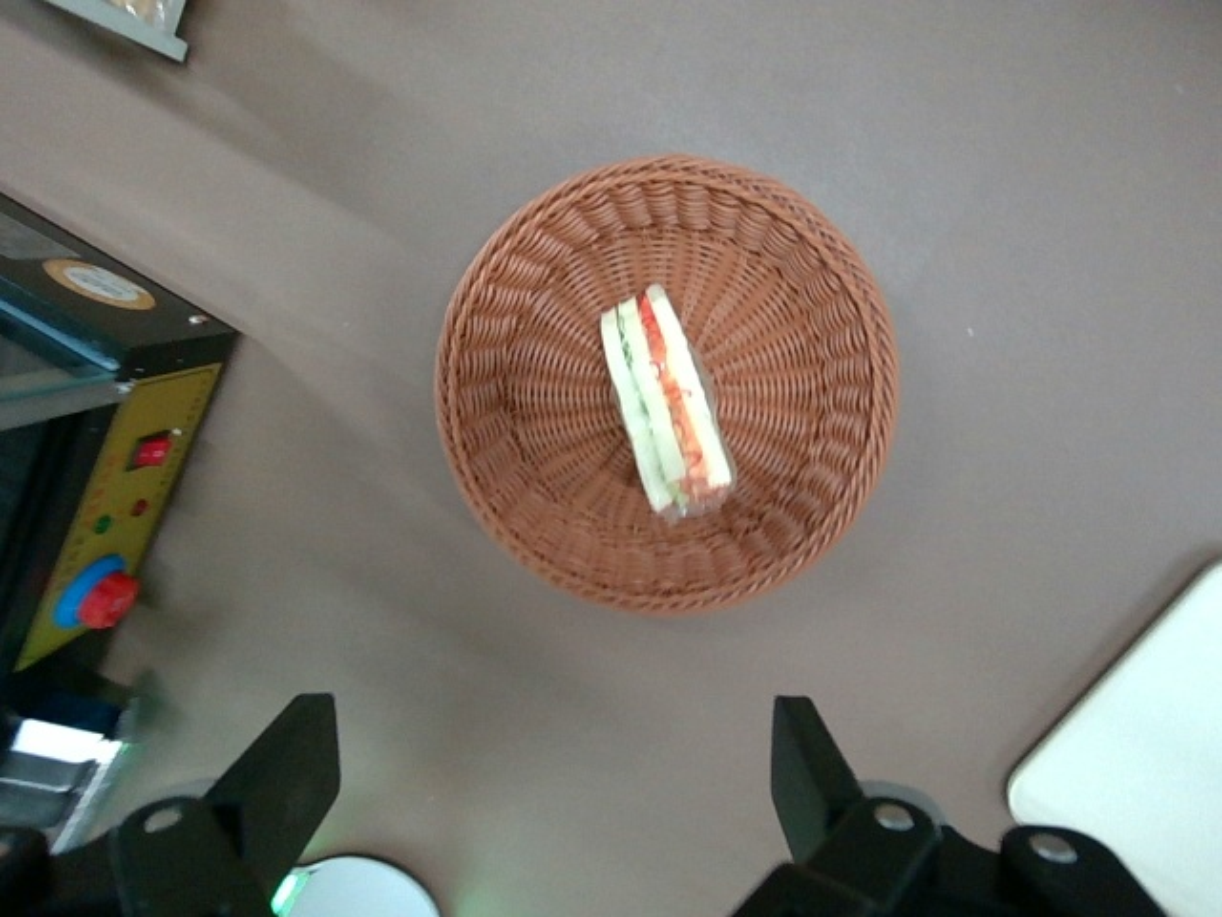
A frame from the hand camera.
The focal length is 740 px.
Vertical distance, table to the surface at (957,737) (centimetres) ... 0
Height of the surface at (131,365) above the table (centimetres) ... 11
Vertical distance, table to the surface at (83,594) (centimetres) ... 8
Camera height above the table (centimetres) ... 52
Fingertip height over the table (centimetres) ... 38
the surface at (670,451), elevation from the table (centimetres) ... 12
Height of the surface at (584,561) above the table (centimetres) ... 4
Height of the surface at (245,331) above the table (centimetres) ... 0
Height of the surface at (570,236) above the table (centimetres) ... 3
